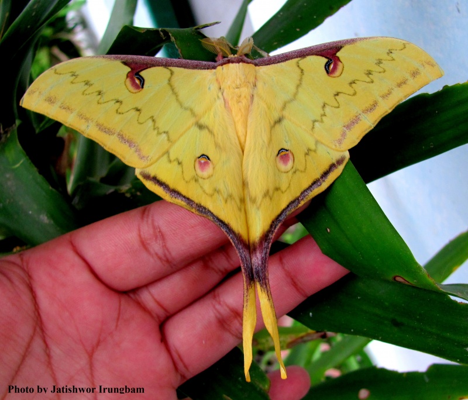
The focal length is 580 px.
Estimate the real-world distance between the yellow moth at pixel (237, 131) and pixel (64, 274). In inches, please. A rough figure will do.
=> 3
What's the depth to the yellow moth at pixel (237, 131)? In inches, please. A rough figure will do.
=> 7
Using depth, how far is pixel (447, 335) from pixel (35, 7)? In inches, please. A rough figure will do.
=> 6
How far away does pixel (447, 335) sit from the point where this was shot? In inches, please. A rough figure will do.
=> 7
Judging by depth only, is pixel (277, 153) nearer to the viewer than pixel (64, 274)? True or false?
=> true
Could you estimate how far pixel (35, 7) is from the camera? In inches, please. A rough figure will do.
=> 7
